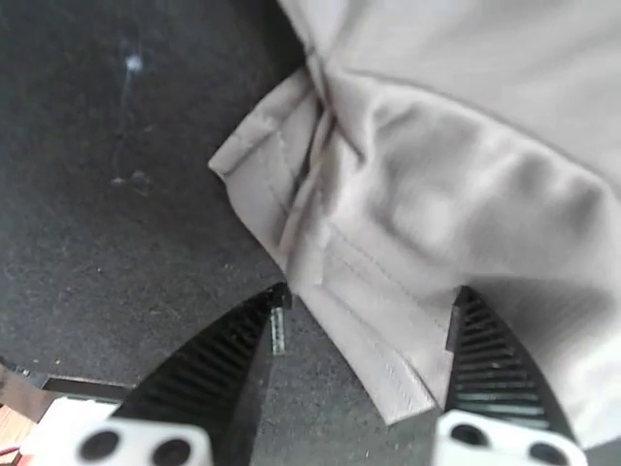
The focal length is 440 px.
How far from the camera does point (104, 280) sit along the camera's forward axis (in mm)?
168

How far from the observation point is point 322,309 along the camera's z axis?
0.152 m

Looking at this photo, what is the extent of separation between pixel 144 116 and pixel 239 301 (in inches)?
2.94

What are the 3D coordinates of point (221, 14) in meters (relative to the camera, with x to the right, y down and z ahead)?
(-0.020, -0.050, 0.105)

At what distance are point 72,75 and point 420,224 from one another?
0.338 feet

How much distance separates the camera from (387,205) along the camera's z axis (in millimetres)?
121

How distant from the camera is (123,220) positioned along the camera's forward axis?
14.9cm

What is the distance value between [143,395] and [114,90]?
8.0cm

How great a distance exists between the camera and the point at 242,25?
10.6 cm

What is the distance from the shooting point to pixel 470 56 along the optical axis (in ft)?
0.336

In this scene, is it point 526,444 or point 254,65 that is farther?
point 254,65

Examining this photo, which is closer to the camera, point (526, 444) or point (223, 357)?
point (526, 444)

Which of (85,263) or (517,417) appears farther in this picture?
(85,263)

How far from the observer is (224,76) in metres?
0.114

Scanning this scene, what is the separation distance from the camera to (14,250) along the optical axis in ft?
0.541

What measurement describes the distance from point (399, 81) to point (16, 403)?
0.256 meters

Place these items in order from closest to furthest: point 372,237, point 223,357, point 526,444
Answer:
point 526,444 → point 223,357 → point 372,237

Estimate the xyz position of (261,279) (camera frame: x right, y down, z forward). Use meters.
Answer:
(-0.016, 0.019, 0.156)

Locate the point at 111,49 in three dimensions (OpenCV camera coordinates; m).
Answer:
(-0.050, -0.045, 0.114)

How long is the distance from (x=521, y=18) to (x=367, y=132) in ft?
0.133

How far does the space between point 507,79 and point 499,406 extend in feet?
0.237

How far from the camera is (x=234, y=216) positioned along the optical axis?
0.463ft

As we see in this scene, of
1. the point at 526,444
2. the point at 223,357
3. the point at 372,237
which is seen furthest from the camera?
the point at 372,237
